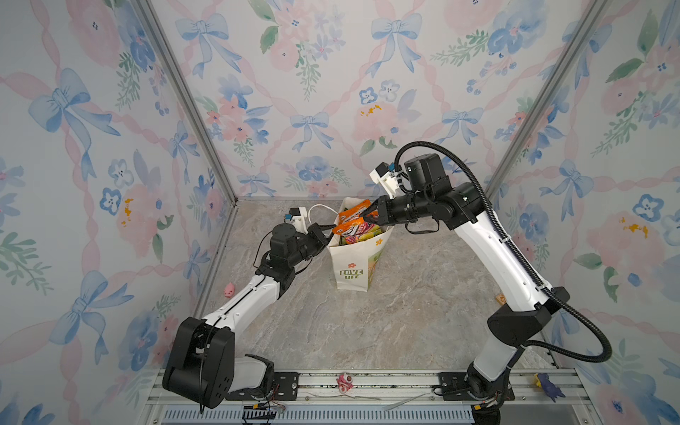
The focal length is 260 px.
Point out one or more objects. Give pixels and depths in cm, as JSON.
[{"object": "purple toy figure", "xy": [543, 381], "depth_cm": 74.8}, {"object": "pink toy figure", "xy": [344, 381], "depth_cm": 72.0}, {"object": "aluminium base rail", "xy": [378, 397], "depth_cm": 74.0}]
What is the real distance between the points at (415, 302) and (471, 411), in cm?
32.6
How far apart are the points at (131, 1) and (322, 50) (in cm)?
50.0
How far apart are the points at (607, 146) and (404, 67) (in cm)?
60.0
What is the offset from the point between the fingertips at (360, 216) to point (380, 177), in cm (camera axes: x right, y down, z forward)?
4.3, -9.1, -5.5
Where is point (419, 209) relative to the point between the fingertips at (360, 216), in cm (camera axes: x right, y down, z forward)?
11.6, -1.2, -11.7
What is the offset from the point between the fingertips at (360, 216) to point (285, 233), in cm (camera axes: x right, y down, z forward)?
-18.3, 4.0, -3.4
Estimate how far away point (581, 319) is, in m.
0.404
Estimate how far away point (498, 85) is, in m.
0.879
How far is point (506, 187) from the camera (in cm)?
112.0
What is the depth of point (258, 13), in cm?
73.6
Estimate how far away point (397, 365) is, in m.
0.795
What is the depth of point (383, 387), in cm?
76.4
